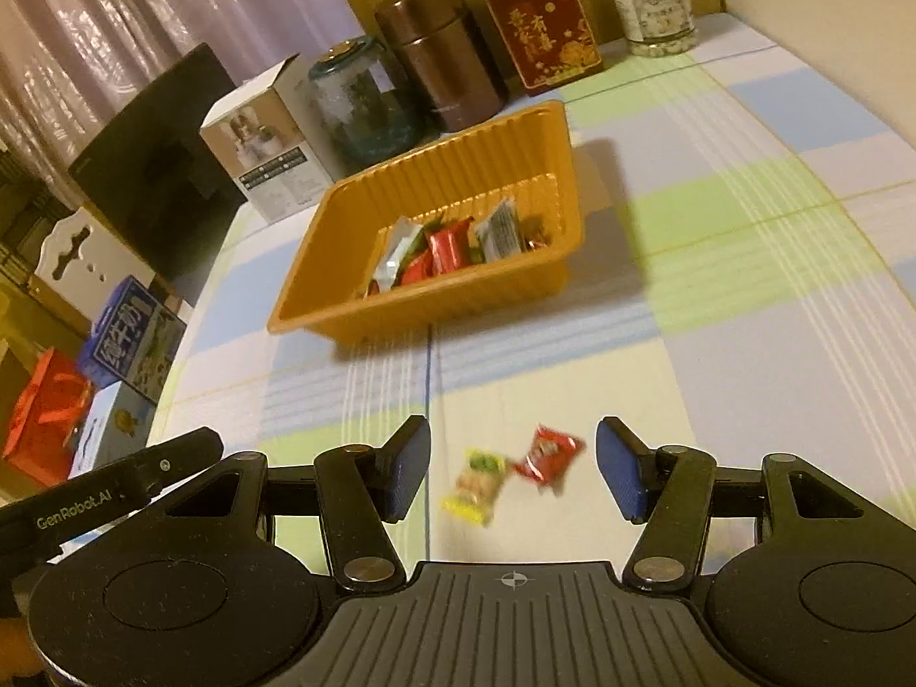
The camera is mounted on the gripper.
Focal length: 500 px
Question: From the wrist camera view, can you tell which is longer in reality, the orange plastic tray @ <520, 154> or the red candy @ <553, 452>?
Answer: orange plastic tray

Question: The red candy @ <553, 452> stays where it is. Does the orange plastic tray @ <520, 154> need to move up or down in the image to get there?
Answer: down

Question: Does the red candy @ <553, 452> lie farther from the camera than the orange plastic tray @ <520, 154>, or closer to it?
Answer: closer

